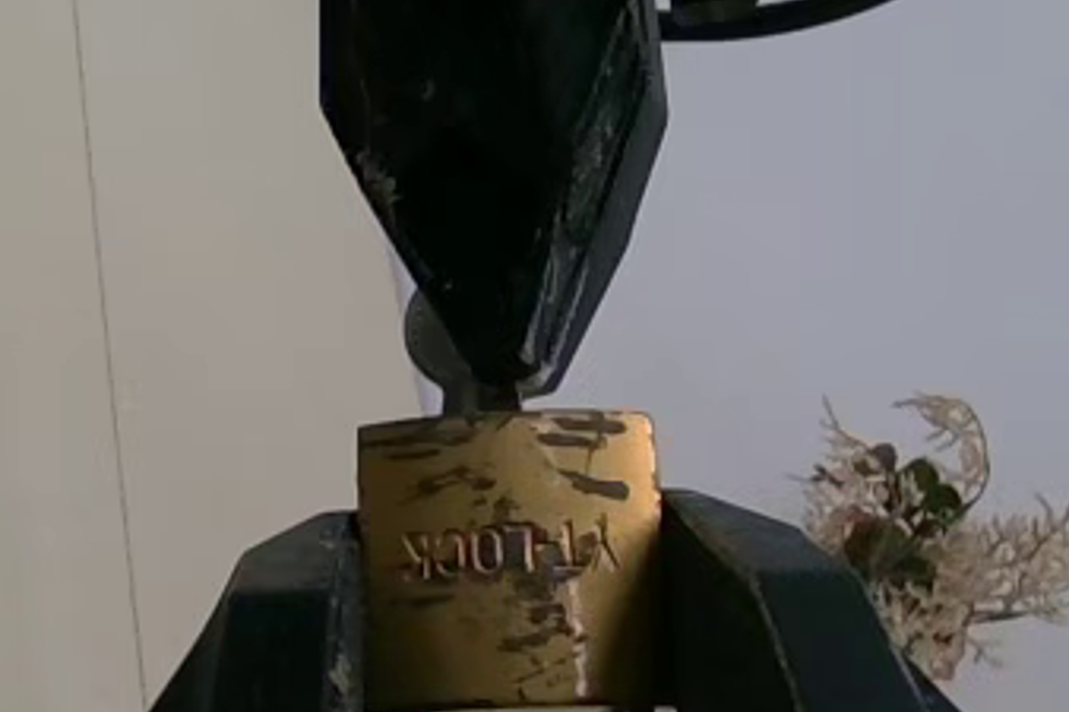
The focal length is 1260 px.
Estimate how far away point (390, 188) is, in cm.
10.8
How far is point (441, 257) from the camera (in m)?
0.106
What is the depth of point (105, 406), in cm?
37.4
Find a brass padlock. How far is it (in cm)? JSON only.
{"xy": [510, 526], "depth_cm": 9.5}
